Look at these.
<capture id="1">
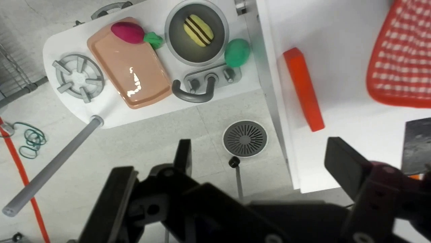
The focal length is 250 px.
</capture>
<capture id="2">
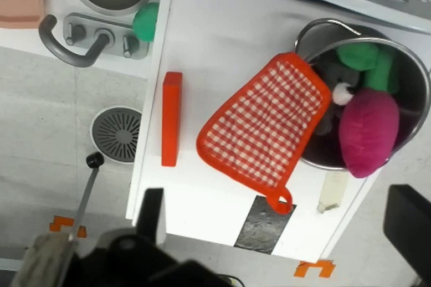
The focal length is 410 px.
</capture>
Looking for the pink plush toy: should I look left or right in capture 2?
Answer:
Right.
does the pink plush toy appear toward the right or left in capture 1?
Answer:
Left.
